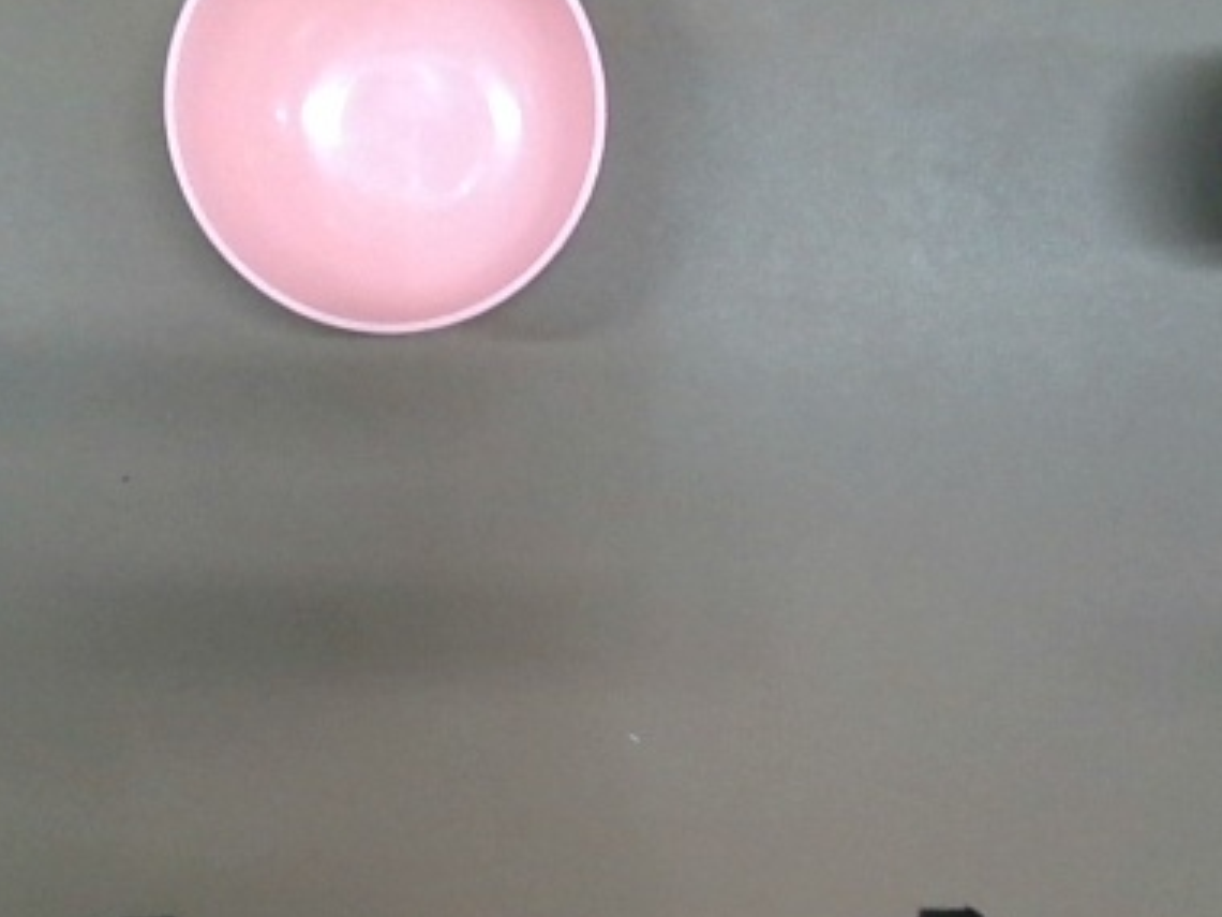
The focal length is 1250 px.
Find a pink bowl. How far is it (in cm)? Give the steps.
Position in the image: (384, 69)
Edge pixels: (165, 104), (602, 104)
Apparent size = 602 - 165 = 437 px
True size ≈ 13.4 cm
Distance = focal length × true size / apparent size = 1250 × 13.4 / 437 = 38.3 cm
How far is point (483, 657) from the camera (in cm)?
45.7
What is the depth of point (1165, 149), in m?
0.431
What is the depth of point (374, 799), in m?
0.465
